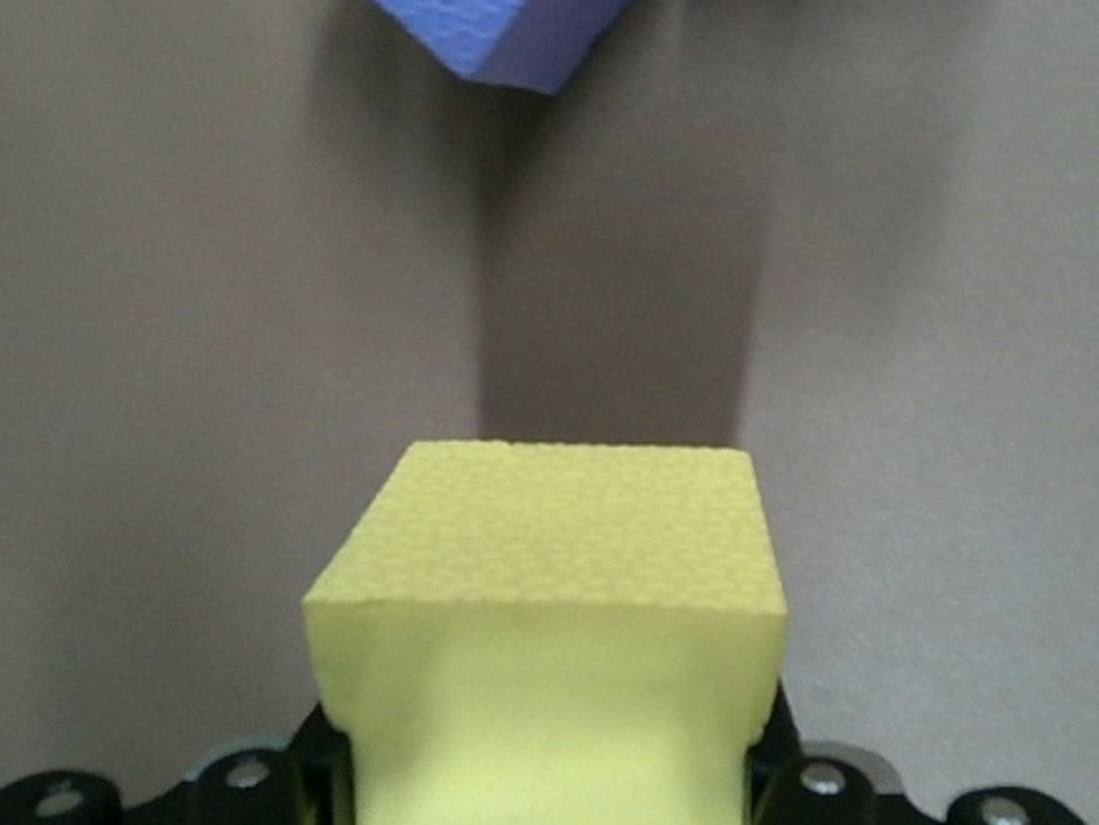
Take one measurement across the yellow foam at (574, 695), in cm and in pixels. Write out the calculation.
Physical size ≈ 5.5 cm
Opposite edges: (323, 695), (772, 695)
Size in pixels = 772 - 323 = 449 px
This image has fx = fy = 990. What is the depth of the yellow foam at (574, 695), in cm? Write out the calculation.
Distance from the camera = focal length × physical size / size in pixels = 990 × 5.5 / 449 = 12.1 cm
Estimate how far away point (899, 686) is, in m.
0.232
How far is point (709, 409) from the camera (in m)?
0.227
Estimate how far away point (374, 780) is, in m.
0.123
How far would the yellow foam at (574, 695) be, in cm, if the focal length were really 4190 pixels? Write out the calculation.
Distance from the camera = focal length × physical size / size in pixels = 4190 × 5.5 / 449 = 51.3 cm
